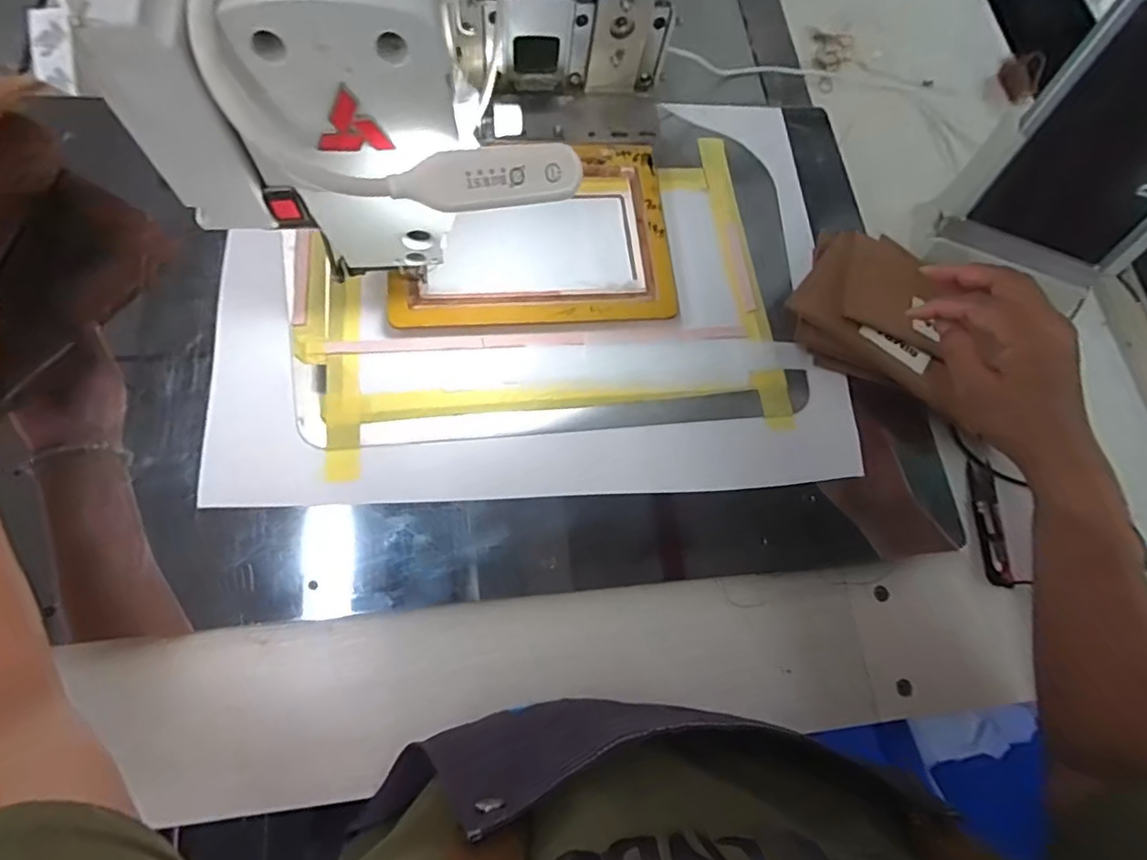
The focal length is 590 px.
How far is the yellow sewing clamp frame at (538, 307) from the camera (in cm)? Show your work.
Endpoints: (387, 276), (672, 263)
Actual size ≈ 23.5 cm
Size in the image = √((672 − 387)² + (276 − 263)²) = 285 px
Distance = focal length × actual size / size in the image = 590 × 23.5 / 285 = 48.6 cm
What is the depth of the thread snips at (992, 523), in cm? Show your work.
Endpoints: (970, 458), (1000, 587)
Actual size ≈ 11.0 cm
Size in the image = √((1000 − 970)² + (587 − 458)²) = 132 px
Distance = focal length × actual size / size in the image = 590 × 11.0 / 132 = 49.2 cm
